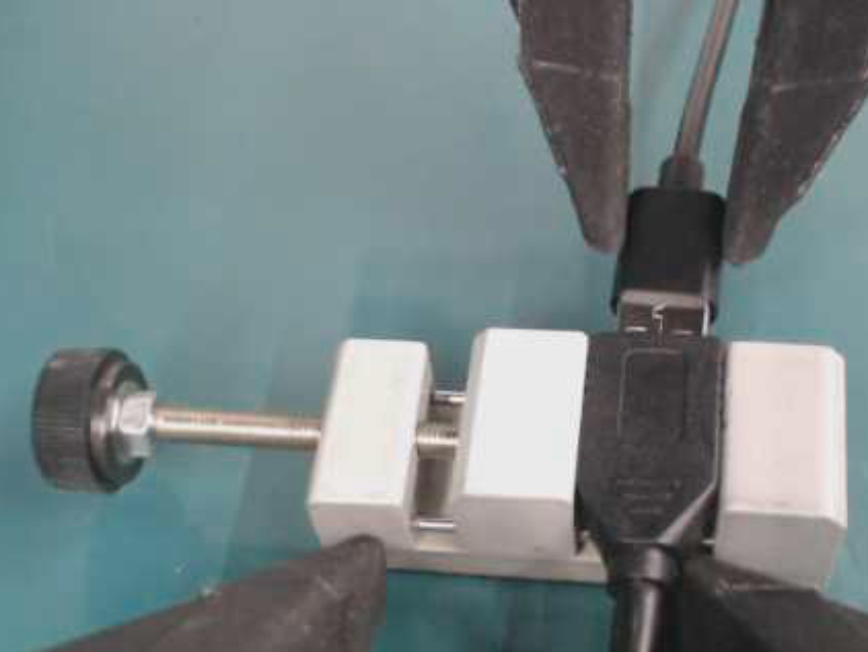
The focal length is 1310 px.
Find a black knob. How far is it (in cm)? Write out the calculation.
Location: (81, 381)
Opposite edges: (82, 488), (93, 350)
Size in the image = sqrt((93 - 82)**2 + (488 - 350)**2) = 138 px
Physical size ~ 1.5 cm
Distance = focal length * physical size / size in the image = 1310 * 1.5 / 138 = 14.2 cm
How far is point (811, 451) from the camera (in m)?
0.151
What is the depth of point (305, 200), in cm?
18.8
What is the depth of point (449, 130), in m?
0.193
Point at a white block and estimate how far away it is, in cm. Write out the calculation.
Location: (780, 525)
Opposite edges: (723, 460), (846, 468)
Size in the image = sqrt((846 - 723)**2 + (468 - 460)**2) = 123 px
Physical size ~ 1.4 cm
Distance = focal length * physical size / size in the image = 1310 * 1.4 / 123 = 14.9 cm
